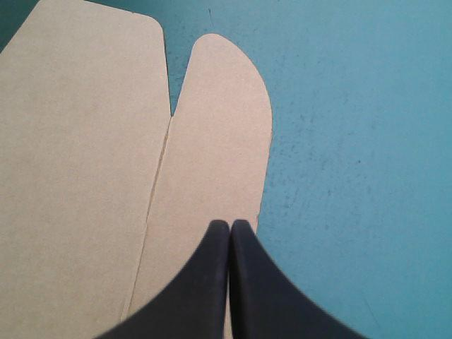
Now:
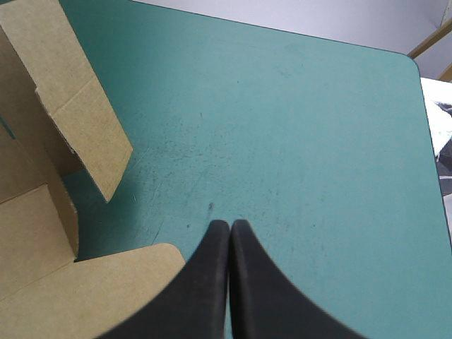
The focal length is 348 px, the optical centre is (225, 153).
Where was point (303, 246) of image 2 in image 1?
[343, 189]
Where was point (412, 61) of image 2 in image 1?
out of view
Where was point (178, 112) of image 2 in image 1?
[179, 10]
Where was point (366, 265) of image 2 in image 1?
[425, 212]
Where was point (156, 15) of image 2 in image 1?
out of view
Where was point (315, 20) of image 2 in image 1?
out of view
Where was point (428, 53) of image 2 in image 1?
out of view
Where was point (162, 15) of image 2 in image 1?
out of view
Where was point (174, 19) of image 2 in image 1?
out of view
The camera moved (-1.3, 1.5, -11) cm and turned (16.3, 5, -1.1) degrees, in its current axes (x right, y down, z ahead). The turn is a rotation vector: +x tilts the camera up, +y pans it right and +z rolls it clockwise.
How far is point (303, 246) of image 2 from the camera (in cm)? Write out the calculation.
In image 1: (343, 189)
Lens distortion: small
Corrected for the turn = (343, 189) rotated by (-16.3, -5, 1.1) degrees = (315, 295)
Disparity in y = 295 − 246 = 49 px
Pixels from centre = 295 − 153 = 142 px
Depth = (focal length × move down − pixels from centre × move ahead) / disparity = (348 × 1.5 − 142 × (-11)) / 49 = (522 − (-1562)) / 49 = 2084 / 49 = 42.5 cm
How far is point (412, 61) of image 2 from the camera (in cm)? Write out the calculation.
In image 1: out of view, so can't triangulate
Depth ≈ 62.6 cm
